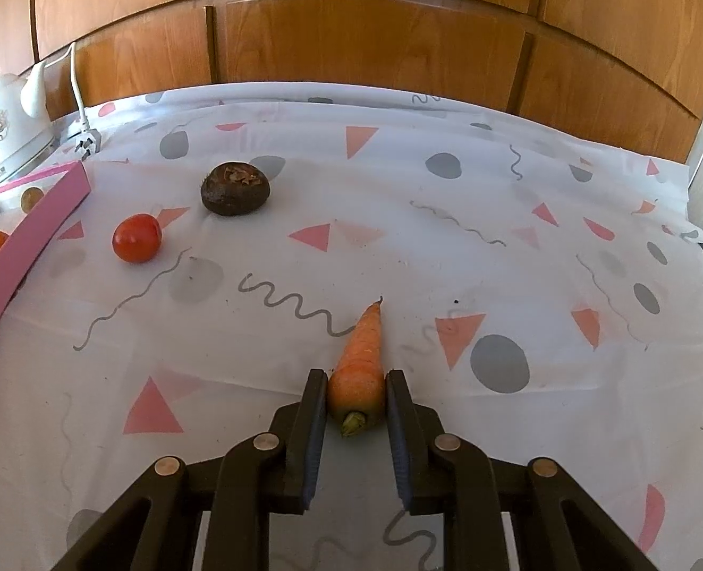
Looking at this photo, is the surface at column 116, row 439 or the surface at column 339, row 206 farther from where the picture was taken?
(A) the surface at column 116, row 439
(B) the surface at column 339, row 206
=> B
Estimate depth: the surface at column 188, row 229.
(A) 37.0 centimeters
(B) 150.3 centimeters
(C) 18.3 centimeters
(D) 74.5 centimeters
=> C
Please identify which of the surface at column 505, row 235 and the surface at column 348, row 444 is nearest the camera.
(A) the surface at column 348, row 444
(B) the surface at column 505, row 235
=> A
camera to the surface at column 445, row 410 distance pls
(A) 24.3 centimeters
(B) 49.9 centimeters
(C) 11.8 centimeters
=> C
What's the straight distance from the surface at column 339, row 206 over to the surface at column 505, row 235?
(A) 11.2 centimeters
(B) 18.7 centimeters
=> A
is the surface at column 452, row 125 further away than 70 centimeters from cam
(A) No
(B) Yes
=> A
